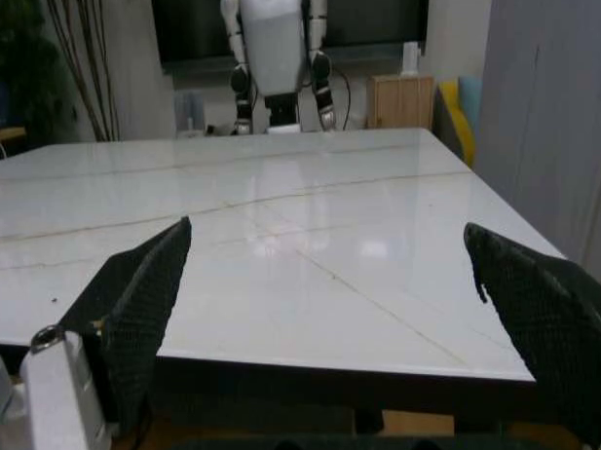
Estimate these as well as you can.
the spot at pixel (512, 158) distance from viewpoint:
4.1 ft
the spot at pixel (393, 74) distance from viewpoint:
7.4 ft
the spot at pixel (503, 386) distance from viewpoint:
0.7 ft
the spot at pixel (507, 77) distance from viewpoint:
4.3 ft
the spot at pixel (549, 164) distance from viewpoint:
3.5 ft
the spot at pixel (137, 40) distance from viewpoint:
8.0 ft
